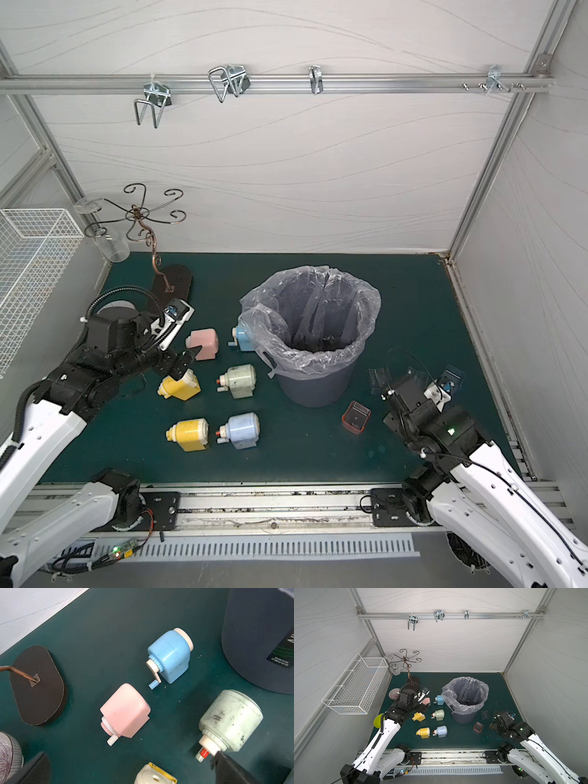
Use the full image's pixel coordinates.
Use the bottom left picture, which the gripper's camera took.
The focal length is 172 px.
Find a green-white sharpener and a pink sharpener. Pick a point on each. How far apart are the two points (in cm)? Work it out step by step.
Green-white sharpener: at (231, 720), depth ≈ 21.0 cm
Pink sharpener: at (126, 709), depth ≈ 26.4 cm
Offset in the image plane ≈ 13.1 cm
Depth offset = 26.4 - 21.0 = 5.4 cm
Straight-line distance = sqrt(offset in the image plane^2 + depth offset^2) = sqrt(13.1^2 + 5.4^2) = 14.2 cm
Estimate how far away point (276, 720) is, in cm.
27.1
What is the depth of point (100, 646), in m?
0.429
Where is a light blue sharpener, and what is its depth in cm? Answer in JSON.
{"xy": [170, 656], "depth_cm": 28.1}
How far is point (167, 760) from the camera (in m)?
0.289
